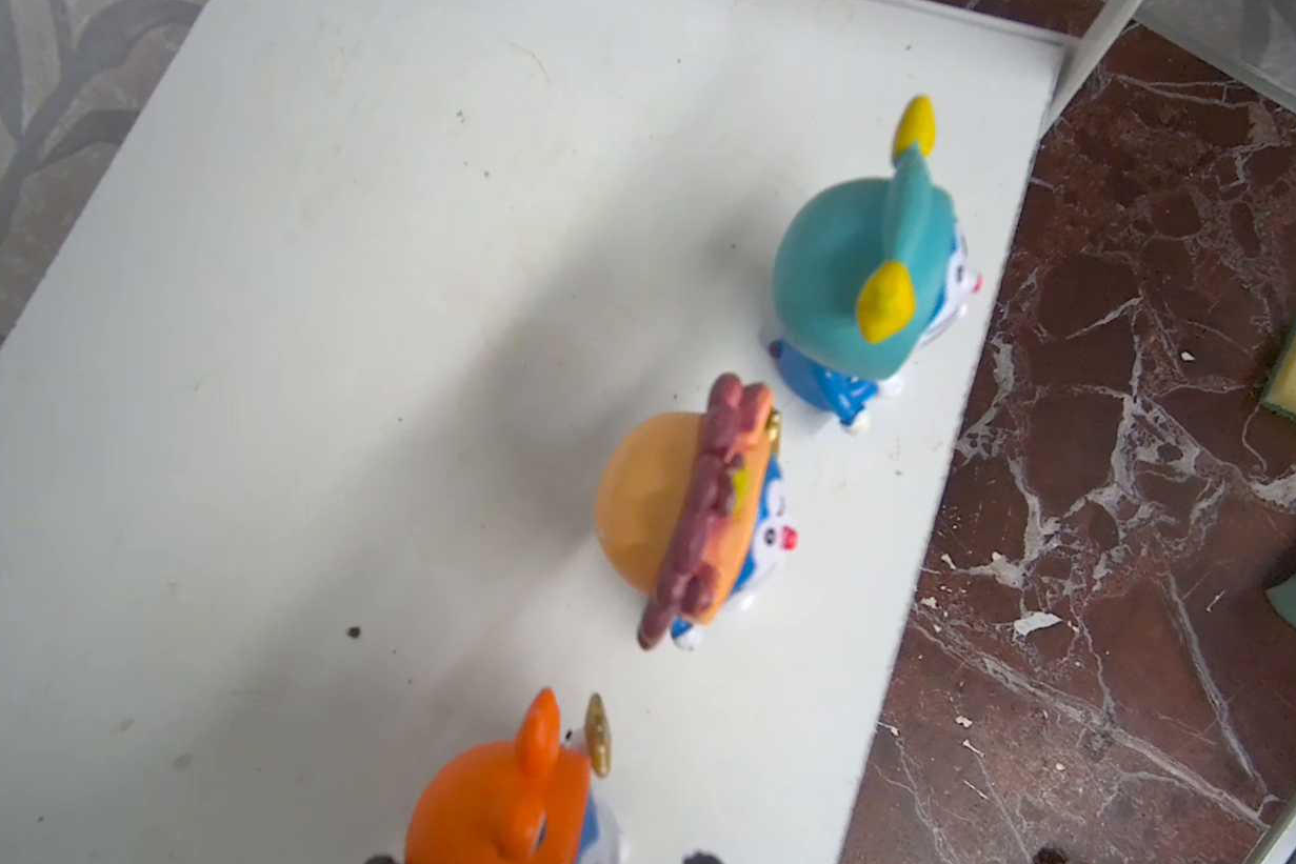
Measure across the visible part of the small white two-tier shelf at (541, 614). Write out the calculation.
True span ≈ 19.6 cm
Endpoints: (26, 310), (852, 798)
Span in pixels = √((852 - 26)² + (798 - 310)²) = 959 px
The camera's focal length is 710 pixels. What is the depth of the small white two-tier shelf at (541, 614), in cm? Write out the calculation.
Distance = focal length · true span / span in pixels = 710 · 19.6 / 959 = 14.5 cm
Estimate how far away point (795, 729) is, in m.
0.124
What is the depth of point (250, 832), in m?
0.128
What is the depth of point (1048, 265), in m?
0.494
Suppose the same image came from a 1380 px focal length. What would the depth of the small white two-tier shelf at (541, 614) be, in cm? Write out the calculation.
Distance = focal length · true span / span in pixels = 1380 · 19.6 / 959 = 28.2 cm
